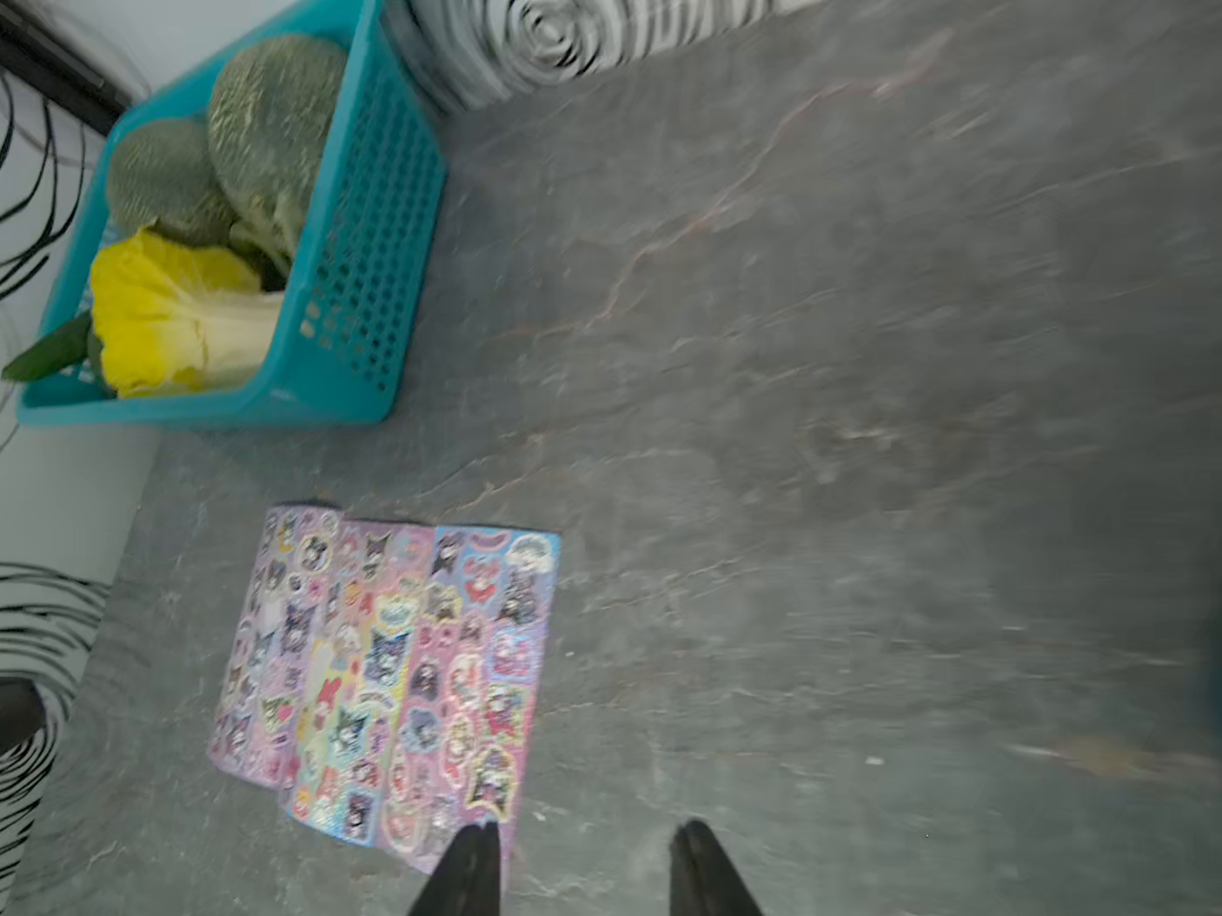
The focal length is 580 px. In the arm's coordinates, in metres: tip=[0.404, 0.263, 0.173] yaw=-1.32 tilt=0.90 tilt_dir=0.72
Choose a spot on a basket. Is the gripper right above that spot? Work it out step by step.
Basket: pixel (329, 375)
Going straight down, the gripper lands at: (788, 775)
Gap right in the image: about -0.221 m
Gap up in the image: about 0.193 m
Image right, in the arm's axes = (cos(yaw), sin(yaw)) = (cos(-1.32), sin(-1.32)) = (0.248, -0.969)
Image up, in the arm's axes = (-sin(yaw), cos(yaw)) = (0.969, 0.248)
Move = gap right * image right + gap up * image up = -0.221 * (0.248, -0.969) + 0.193 * (0.969, 0.248) = (0.132, 0.262) m
Goal = tip + move = (0.404, 0.263) + (0.132, 0.262) = (0.536, 0.525) m
Length of the move = sqrt(0.132^2 + 0.262^2) = 0.293 m
Lined up (within 0.02 m)? 0.293 >= 0.02, so no
